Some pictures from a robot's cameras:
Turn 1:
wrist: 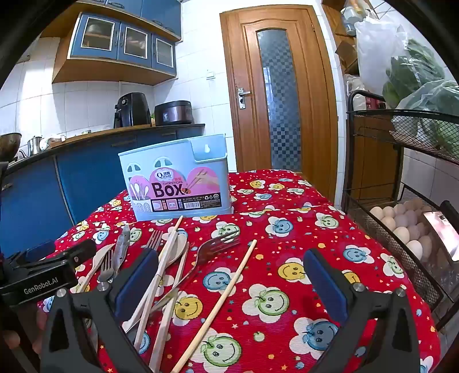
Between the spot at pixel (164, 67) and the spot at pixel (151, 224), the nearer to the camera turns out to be the spot at pixel (151, 224).
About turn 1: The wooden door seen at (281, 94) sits 1170 millimeters from the camera.
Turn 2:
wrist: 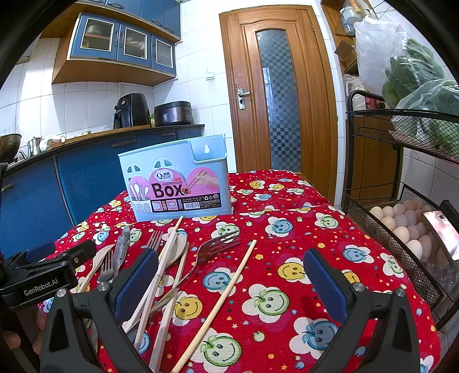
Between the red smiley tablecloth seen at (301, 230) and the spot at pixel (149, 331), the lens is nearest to the spot at pixel (149, 331).
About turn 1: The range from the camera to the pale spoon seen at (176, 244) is 215 millimeters.
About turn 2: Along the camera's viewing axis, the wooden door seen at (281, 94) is 1171 millimeters out.
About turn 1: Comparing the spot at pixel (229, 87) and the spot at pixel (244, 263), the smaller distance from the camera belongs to the spot at pixel (244, 263).
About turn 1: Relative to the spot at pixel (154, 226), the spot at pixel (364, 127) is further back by 444 millimeters.
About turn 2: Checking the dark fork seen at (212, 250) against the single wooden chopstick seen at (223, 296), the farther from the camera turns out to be the dark fork.
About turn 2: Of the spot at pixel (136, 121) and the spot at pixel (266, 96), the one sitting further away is the spot at pixel (266, 96).
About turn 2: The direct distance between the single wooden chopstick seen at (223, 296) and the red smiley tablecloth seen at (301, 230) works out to 139 millimeters.
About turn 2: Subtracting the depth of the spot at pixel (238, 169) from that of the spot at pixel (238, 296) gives -1369 millimeters.
